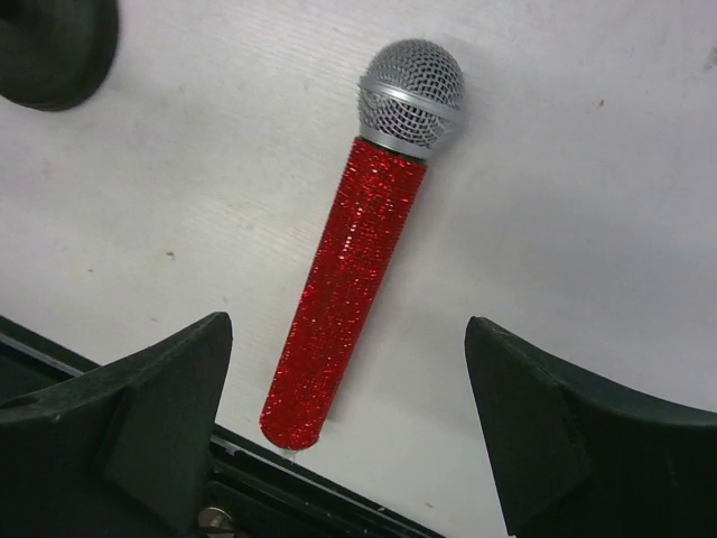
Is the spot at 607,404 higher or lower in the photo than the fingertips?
In the photo, the spot at 607,404 appears lower than the fingertips.

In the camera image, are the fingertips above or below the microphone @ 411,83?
In the camera image, the fingertips are below the microphone @ 411,83.

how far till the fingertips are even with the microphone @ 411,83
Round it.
About 10 centimetres, forward only.

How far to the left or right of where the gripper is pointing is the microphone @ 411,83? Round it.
Maybe 3 centimetres to the right.

